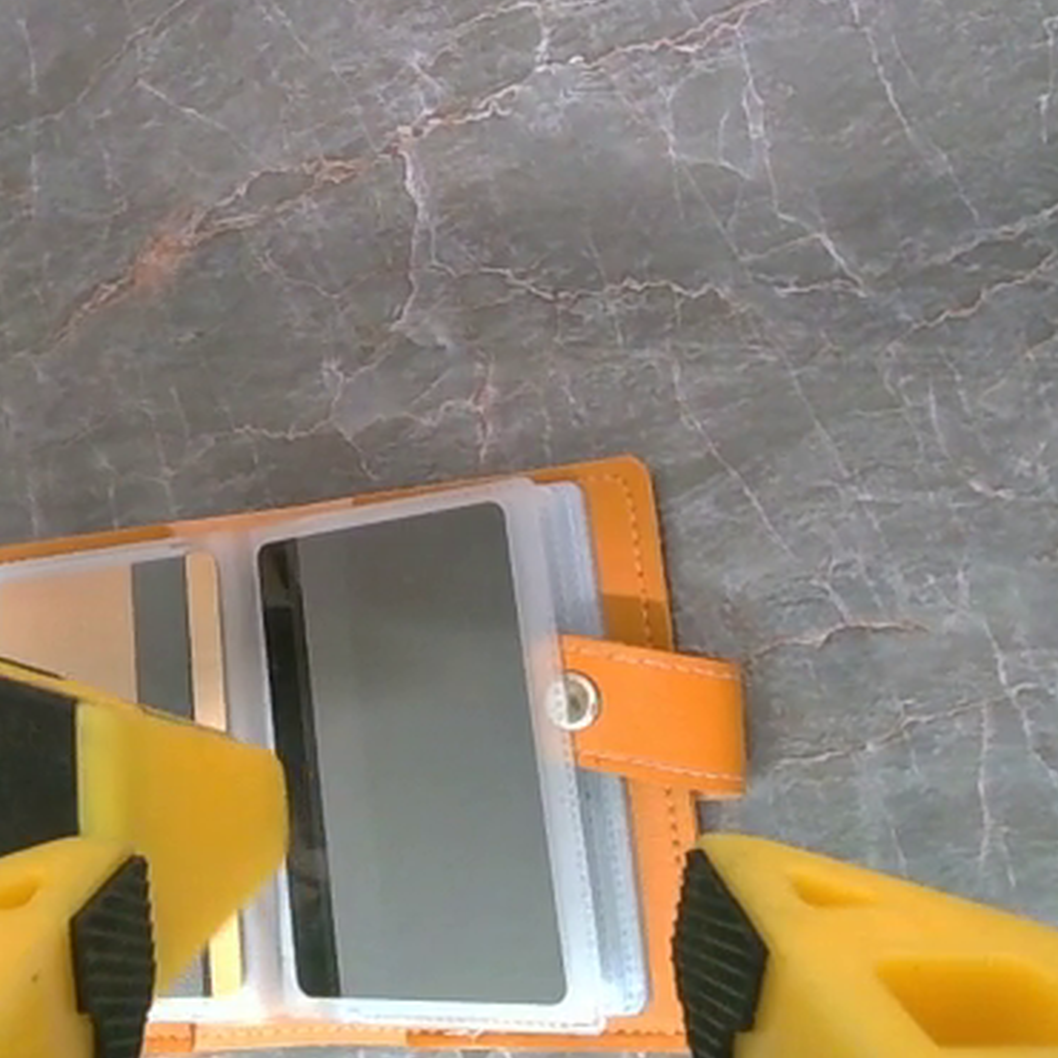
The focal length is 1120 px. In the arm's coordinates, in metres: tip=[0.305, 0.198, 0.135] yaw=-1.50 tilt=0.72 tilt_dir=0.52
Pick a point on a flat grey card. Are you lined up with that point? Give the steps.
Flat grey card: at (427, 747)
Spot straight below the gripper: (623, 778)
Offset right in the image ≈ -0.037 m
Offset up in the image ≈ 0.004 m
Image right, in the arm's axes = (cos(yaw), sin(yaw)) = (cos(-1.50), sin(-1.50)) = (0.071, -0.997)
Image up, in the arm's axes = (-sin(yaw), cos(yaw)) = (0.997, 0.071)
Move = offset right × image right + offset up × image up = -0.037 × (0.071, -0.997) + 0.004 × (0.997, 0.071) = (0.001, 0.037) m
Target = tip + move = (0.305, 0.198) + (0.001, 0.037) = (0.306, 0.235) m
Distance to move = √(0.001² + 0.037²) = 0.037 m
Lined up (within 0.02 m)? 0.037 ≥ 0.02, so no
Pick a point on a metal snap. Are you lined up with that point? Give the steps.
Metal snap: at (576, 701)
Spot straight below the gripper: (623, 778)
Offset right in the image ≈ -0.008 m
Offset up in the image ≈ 0.013 m
Image right, in the arm's axes = (cos(yaw), sin(yaw)) = (cos(-1.50), sin(-1.50)) = (0.071, -0.997)
Image up, in the arm's axes = (-sin(yaw), cos(yaw)) = (0.997, 0.071)
Move = offset right × image right + offset up × image up = -0.008 × (0.071, -0.997) + 0.013 × (0.997, 0.071) = (0.012, 0.009) m
Target = tip + move = (0.305, 0.198) + (0.012, 0.009) = (0.317, 0.207) m
Distance to move = √(0.012² + 0.009²) = 0.015 m
Lined up (within 0.02 m)? 0.015 < 0.02, so yes
